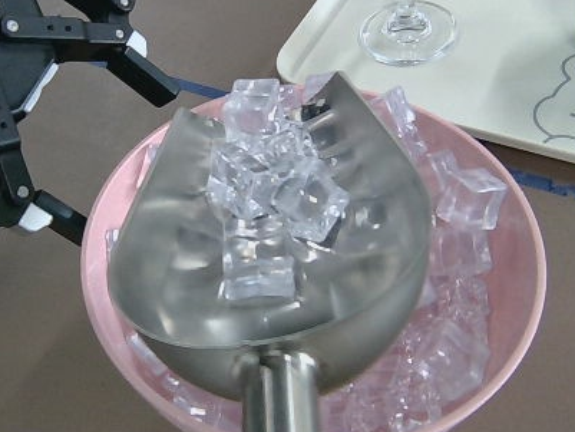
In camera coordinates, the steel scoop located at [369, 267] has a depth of 16.1 cm.
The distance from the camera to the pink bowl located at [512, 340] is 27.1 cm.
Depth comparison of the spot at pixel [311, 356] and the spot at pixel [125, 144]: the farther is the spot at pixel [125, 144].
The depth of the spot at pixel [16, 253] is 44.3 cm.
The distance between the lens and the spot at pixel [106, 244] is 32.1 cm.
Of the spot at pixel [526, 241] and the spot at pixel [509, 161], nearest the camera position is the spot at pixel [526, 241].
